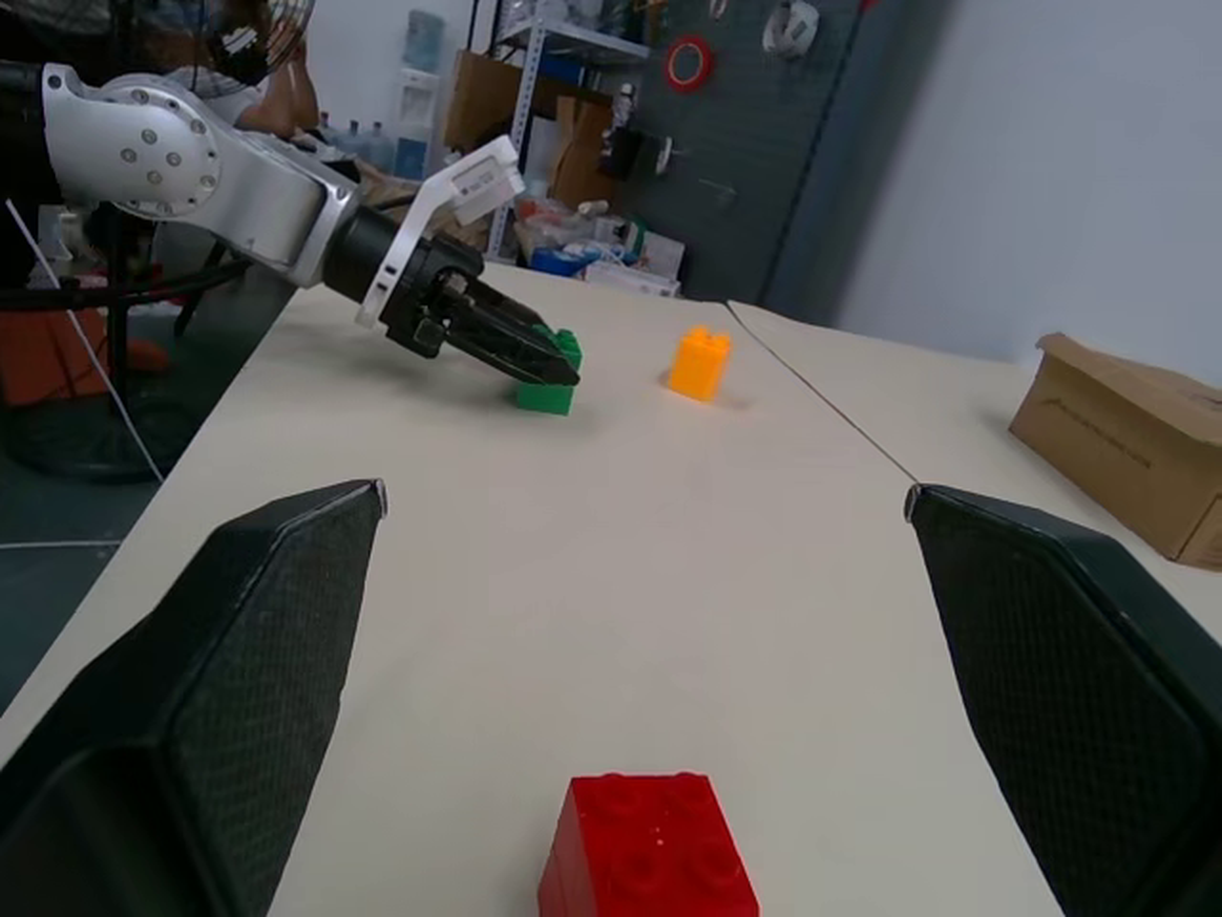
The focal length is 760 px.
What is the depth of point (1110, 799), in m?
0.063
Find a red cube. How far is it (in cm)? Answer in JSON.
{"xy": [642, 849], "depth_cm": 14.4}
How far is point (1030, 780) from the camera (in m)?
0.074
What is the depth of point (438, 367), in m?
0.450
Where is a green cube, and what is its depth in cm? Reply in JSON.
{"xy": [548, 400], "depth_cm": 42.1}
